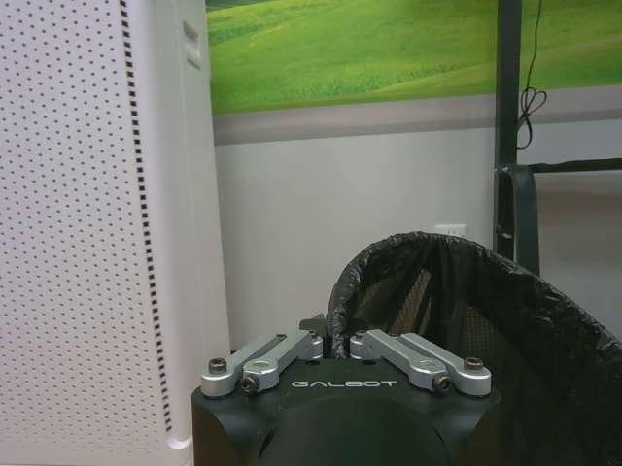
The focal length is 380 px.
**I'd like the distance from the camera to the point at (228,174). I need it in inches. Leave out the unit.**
43.8

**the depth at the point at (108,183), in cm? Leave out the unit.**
58.3

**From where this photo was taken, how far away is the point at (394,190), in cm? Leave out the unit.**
106.9

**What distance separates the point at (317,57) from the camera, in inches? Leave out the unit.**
40.7

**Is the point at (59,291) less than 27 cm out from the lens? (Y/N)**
N.

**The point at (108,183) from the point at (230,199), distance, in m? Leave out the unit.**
0.548

